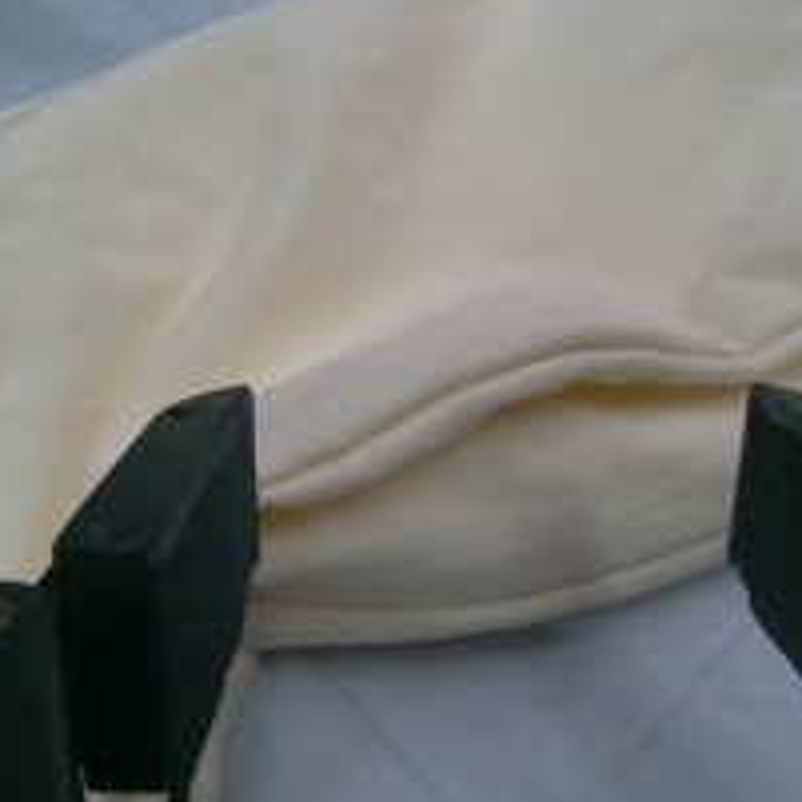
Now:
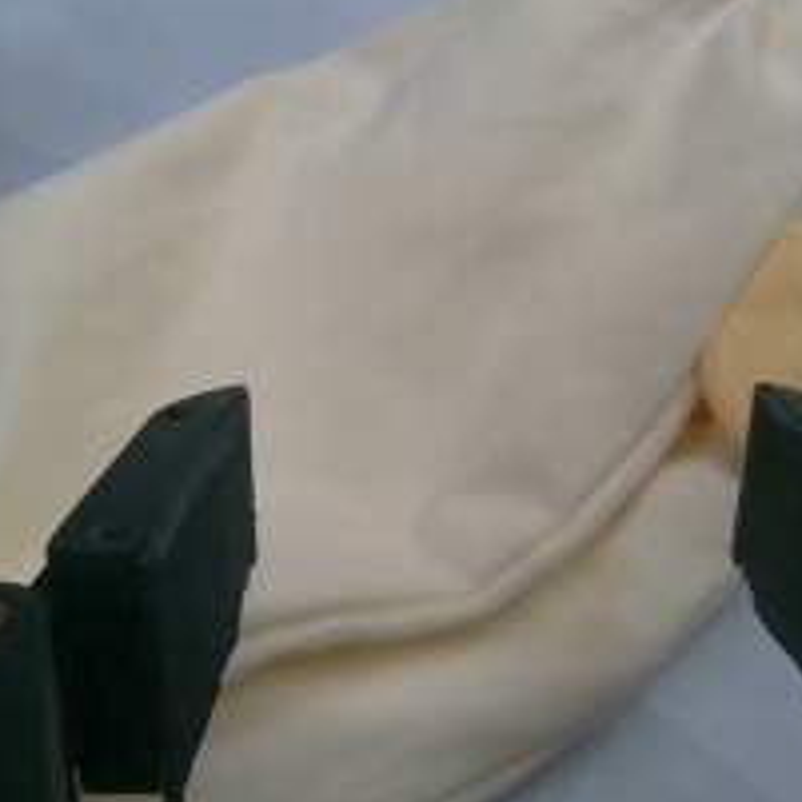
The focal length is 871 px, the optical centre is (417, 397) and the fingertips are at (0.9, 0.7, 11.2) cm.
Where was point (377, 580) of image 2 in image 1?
[663, 332]
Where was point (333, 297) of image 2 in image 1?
[596, 101]
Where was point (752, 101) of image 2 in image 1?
out of view
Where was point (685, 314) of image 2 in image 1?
out of view
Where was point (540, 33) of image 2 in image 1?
out of view
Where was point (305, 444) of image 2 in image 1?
[575, 226]
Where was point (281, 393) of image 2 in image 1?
[543, 187]
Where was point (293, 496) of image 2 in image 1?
[551, 278]
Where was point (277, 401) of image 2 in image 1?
[539, 195]
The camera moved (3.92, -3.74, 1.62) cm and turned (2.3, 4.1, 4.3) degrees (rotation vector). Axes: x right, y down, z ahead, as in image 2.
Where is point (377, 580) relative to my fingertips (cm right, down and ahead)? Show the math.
Match in image 1: (663, 332)
Lens distortion: small
Corrected for the turn = (663, 332) rotated by (-2.3, -4.1, -4.3) degrees = (592, 352)
Parallax in y = 352 - 580 = -228 px
Pixels from centre = 352 - 397 = -45 px
Depth = (focal length × move down - pixels from centre × move ahead) / parallax = (871 × (-3.74) - (-45) × 1.62) / (-228) = (-3257.54 - (-72.9)) / (-228) = -3184.64 / (-228) = 14.0 cm
Right of the camera = (x - centre x) × depth / focal length = (377 - 417) × 14.0 / 871 = -0.6 cm
Down from the camera = (y - centre y) × depth / focal length = (580 - 397) × 14.0 / 871 = 2.9 cm
From the fingertips = (right, down, depth) - fingertips = (-0.6, 2.9, 14.0) - (0.9, 0.7, 11.2) = (-1.5, 2.2, 2.8) cm
Is that point where the fingertips would close? no
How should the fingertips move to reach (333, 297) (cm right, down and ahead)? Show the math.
Match in image 1: (596, 101)
Lens distortion: small
Corrected for the turn = (596, 101) rotated by (-2.3, -4.1, -4.3) degrees = (509, 133)
Parallax in x = 509 - 333 = 176 px
Pixels from centre = 509 - 417 = 92 px
Depth = (focal length × move right - pixels from centre × move ahead) / parallax = (871 × 3.92 - 92 × 1.62) / 176 = (3414.32 - 149.04) / 176 = 3265.28 / 176 = 18.6 cm
Right of the camera = (x - centre x) × depth / focal length = (333 - 417) × 18.6 / 871 = -1.8 cm
Down from the camera = (y - centre y) × depth / focal length = (297 - 397) × 18.6 / 871 = -2.1 cm
From the fingertips = (right, down, depth) - fingertips = (-1.8, -2.1, 18.6) - (0.9, 0.7, 11.2) = (-2.7, -2.8, 7.4) cm
Is that point where the fingertips would close? no
